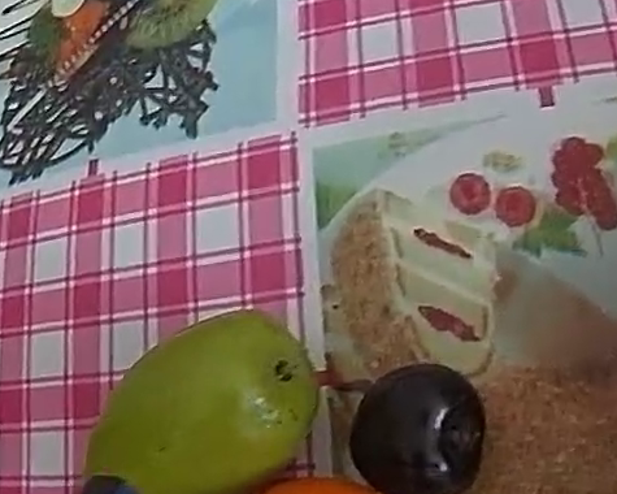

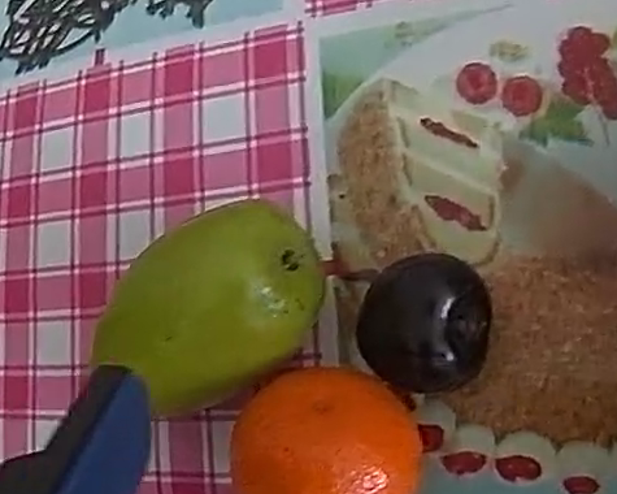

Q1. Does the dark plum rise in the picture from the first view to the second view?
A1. yes

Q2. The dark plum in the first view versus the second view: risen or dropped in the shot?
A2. dropped

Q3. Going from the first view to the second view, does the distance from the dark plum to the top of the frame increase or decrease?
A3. decrease

